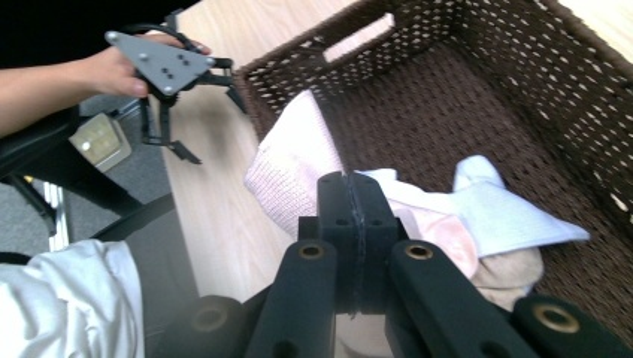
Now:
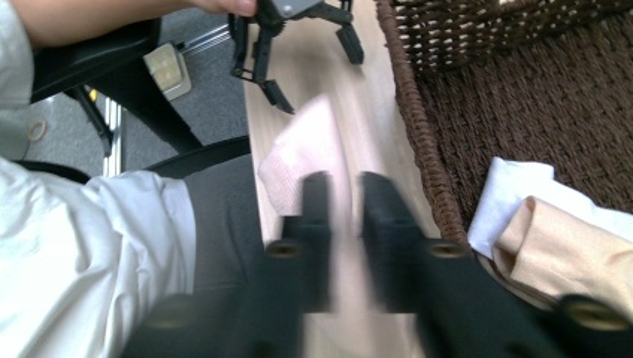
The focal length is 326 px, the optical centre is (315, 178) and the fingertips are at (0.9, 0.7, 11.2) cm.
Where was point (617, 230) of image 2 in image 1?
[434, 206]
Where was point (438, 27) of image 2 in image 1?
[290, 84]
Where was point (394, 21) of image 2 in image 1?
[248, 90]
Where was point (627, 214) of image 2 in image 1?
[443, 193]
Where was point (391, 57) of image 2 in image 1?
[250, 114]
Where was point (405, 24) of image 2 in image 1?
[264, 87]
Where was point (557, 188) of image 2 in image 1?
[397, 185]
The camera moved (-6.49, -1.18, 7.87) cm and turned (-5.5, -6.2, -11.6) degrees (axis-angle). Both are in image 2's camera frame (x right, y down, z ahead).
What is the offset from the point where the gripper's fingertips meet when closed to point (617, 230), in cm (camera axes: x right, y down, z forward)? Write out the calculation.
In image 1: (434, 206)
Lens distortion: small
With the camera's turn undone = (434, 206) rotated by (5.5, 6.2, 11.6) degrees = (469, 203)
Disparity in x = 469 - 617 = -148 px
Pixels from centre = 469 - 315 = 154 px
Depth = (focal length * move right - pixels from centre * move ahead) / disparity = (326 * (-6.49) - 154 * 7.87) / (-148) = (-2115.74 - 1211.98) / (-148) = -3327.72 / (-148) = 22.5 cm
Right of the camera ≈ 21.0 cm
Down from the camera ≈ 3.6 cm
From the fingertips = (right, down, depth) - fingertips = (21.0, 3.6, 22.5) - (0.9, 0.7, 11.2) = (20.1, 2.9, 11.3) cm
If I closed now, would that point be between the fingertips? no
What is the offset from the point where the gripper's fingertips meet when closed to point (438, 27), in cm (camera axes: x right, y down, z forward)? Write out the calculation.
In image 1: (290, 84)
Lens distortion: small
With the camera's turn undone = (290, 84) rotated by (5.5, 6.2, 11.6) degrees = (348, 49)
Disparity in x = 348 - 438 = -90 px
Pixels from centre = 348 - 315 = 33 px
Depth = (focal length * move right - pixels from centre * move ahead) / disparity = (326 * (-6.49) - 33 * 7.87) / (-90) = (-2115.74 - 259.71) / (-90) = -2375.45 / (-90) = 26.4 cm
Right of the camera ≈ 10.0 cm
Down from the camera ≈ -12.4 cm
From the fingertips = (right, down, depth) - fingertips = (10.0, -12.4, 26.4) - (0.9, 0.7, 11.2) = (9.1, -13.1, 15.2) cm
If I closed now, would that point be between the fingertips? no
